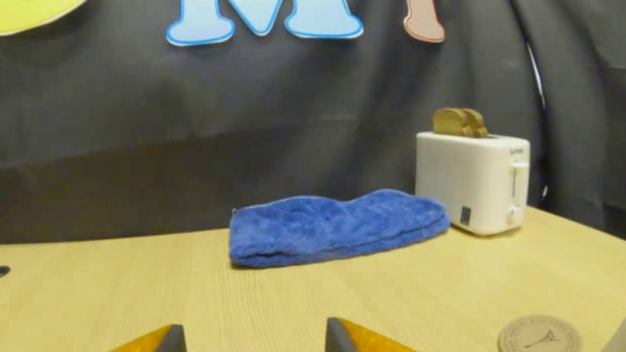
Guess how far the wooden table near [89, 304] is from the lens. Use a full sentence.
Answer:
The depth at the wooden table near [89, 304] is 285mm.
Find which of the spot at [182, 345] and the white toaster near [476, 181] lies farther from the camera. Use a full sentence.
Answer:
When the spot at [182, 345] and the white toaster near [476, 181] are compared by camera distance, the farther is the white toaster near [476, 181].
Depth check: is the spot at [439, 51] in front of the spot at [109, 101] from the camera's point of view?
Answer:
no
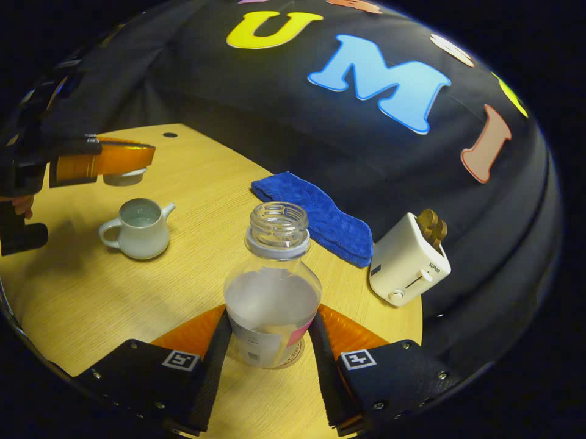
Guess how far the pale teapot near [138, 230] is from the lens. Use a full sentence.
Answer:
The depth at the pale teapot near [138, 230] is 177mm.
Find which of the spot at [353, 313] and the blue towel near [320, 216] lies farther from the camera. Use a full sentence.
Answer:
When the spot at [353, 313] and the blue towel near [320, 216] are compared by camera distance, the farther is the blue towel near [320, 216].
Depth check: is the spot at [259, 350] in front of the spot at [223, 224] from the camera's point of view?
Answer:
yes
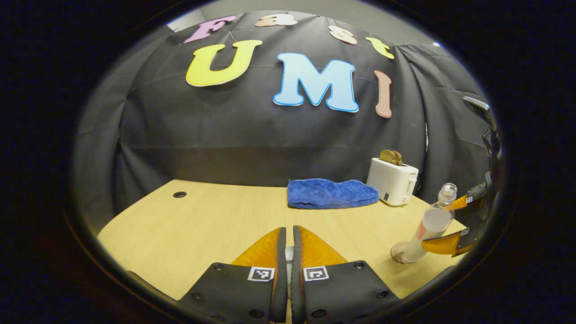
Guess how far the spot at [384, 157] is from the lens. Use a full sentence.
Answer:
The depth at the spot at [384, 157] is 501mm.
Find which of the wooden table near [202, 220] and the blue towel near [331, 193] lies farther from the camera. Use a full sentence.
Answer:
When the wooden table near [202, 220] and the blue towel near [331, 193] are compared by camera distance, the farther is the blue towel.
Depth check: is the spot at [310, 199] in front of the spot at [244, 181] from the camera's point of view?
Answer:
yes
